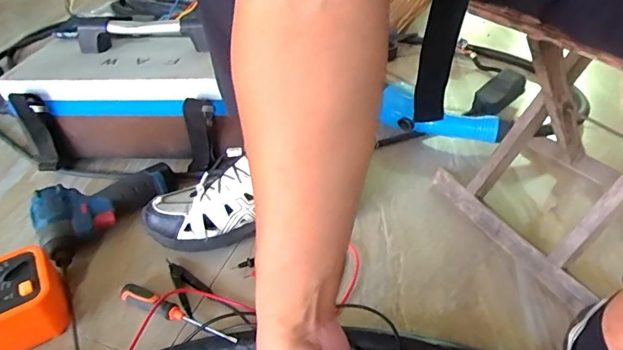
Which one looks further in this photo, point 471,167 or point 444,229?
point 471,167

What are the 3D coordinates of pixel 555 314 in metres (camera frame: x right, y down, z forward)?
(0.271, 0.155, 0.483)

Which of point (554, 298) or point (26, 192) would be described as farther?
point (26, 192)

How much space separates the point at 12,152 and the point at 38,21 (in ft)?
3.10

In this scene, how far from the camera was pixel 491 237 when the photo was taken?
1.839ft

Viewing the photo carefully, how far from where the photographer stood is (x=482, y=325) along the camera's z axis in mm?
477

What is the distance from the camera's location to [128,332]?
49.4 cm

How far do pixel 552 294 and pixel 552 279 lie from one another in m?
0.02

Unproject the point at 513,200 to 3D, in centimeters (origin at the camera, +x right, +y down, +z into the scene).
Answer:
(28.6, 3.7, 61.8)

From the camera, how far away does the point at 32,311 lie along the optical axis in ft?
1.50

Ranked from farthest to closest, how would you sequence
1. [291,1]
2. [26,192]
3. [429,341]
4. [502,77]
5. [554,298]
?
[502,77], [26,192], [554,298], [429,341], [291,1]

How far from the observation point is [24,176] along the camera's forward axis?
76.2cm

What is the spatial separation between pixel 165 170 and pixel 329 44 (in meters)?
0.47

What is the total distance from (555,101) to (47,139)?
0.76 metres

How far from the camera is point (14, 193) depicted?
724mm

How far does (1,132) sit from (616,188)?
103.2cm

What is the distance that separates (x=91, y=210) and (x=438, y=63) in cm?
49.4

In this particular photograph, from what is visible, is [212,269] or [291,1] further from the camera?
[212,269]

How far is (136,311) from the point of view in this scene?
0.51 meters

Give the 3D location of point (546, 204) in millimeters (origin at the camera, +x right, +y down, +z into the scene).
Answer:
(331, 41, 614)

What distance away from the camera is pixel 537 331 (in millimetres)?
464

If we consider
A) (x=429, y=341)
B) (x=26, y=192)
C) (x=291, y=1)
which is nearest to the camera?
(x=291, y=1)

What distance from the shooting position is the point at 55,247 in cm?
55.7
